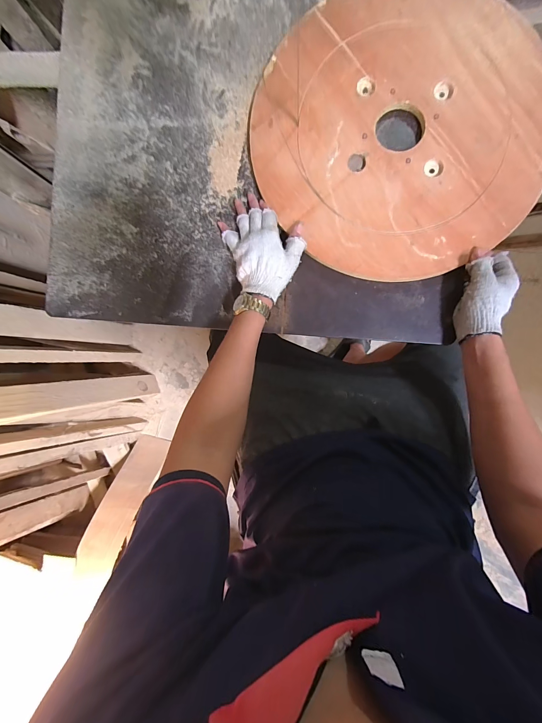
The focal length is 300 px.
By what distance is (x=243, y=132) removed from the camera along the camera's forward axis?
1.715 feet

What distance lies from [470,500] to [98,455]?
132.0 cm

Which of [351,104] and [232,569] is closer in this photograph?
[232,569]

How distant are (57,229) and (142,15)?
15.72 inches

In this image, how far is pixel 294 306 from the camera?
0.521m

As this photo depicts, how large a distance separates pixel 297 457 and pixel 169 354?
100.9 centimetres

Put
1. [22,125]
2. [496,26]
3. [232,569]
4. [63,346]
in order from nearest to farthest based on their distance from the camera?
[232,569] < [496,26] < [22,125] < [63,346]

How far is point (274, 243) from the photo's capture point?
0.473 metres

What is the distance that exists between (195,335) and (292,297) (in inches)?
35.15

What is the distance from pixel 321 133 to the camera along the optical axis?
499 mm

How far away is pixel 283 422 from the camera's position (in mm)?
495

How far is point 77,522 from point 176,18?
1637 millimetres

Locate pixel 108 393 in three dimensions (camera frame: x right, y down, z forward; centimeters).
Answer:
(-60.3, 12.3, 111.1)

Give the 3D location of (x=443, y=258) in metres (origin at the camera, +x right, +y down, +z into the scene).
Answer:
(0.284, -0.167, 0.482)

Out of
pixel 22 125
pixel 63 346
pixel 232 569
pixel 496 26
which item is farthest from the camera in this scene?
pixel 63 346

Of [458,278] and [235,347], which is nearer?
[235,347]

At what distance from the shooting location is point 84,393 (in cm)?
101.6

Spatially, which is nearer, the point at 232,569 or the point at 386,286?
the point at 232,569

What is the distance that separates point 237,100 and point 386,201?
12.44 inches

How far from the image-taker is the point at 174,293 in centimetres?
54.5

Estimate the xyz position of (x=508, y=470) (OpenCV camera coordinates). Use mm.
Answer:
(313, 144, 381)

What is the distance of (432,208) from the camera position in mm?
481

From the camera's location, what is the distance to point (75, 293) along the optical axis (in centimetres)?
55.5
